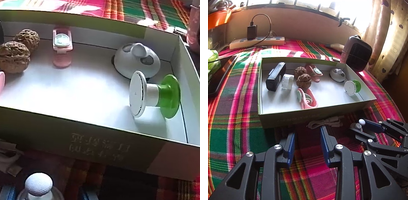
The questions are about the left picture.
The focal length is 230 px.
Which one is farther, camera-wise: the point at (x=0, y=157) or the point at (x=5, y=197)?
Answer:
The point at (x=0, y=157)
What is the distance between the camera and the point at (x=72, y=140)?
Answer:
4.8 inches
Compare the point at (x=79, y=11) with the point at (x=197, y=120): which one is closer to the camera?
Answer:
The point at (x=197, y=120)
I want to know how far the point at (x=32, y=9) is from the camera.
Answer:
12.3 inches
please estimate depth for the point at (x=57, y=12)
Answer:
8.7 inches
Distance between the point at (x=79, y=11) and the point at (x=57, y=12) please
Answer:
4.0 inches
